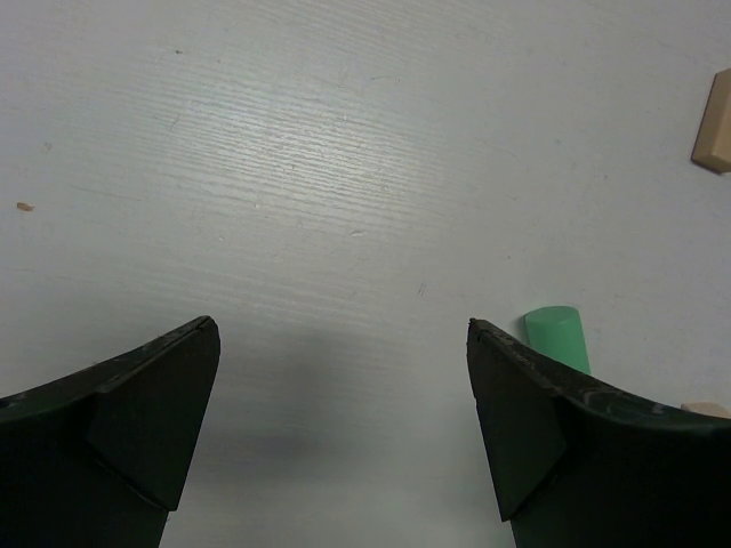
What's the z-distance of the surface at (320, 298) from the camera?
~0.241 m
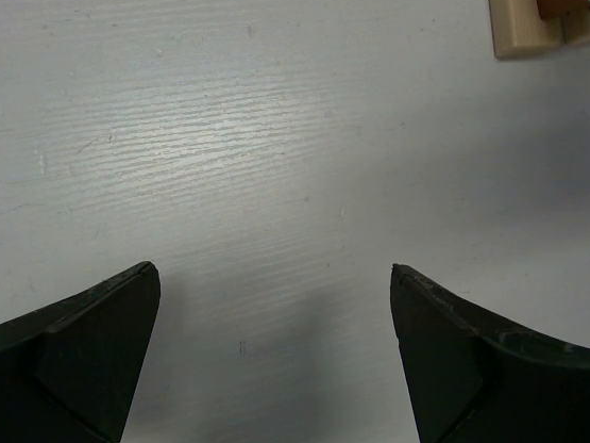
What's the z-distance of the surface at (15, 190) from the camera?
~0.177 m
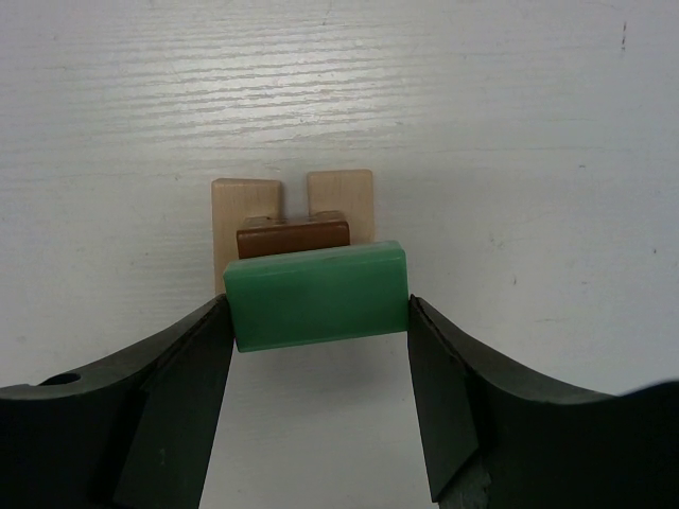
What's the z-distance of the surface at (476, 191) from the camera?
~0.210 m
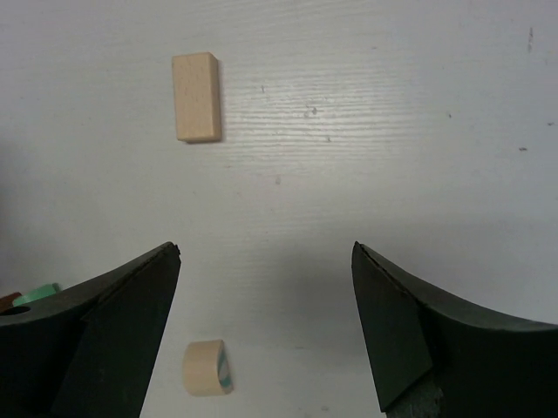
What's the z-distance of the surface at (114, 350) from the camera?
~0.092 m
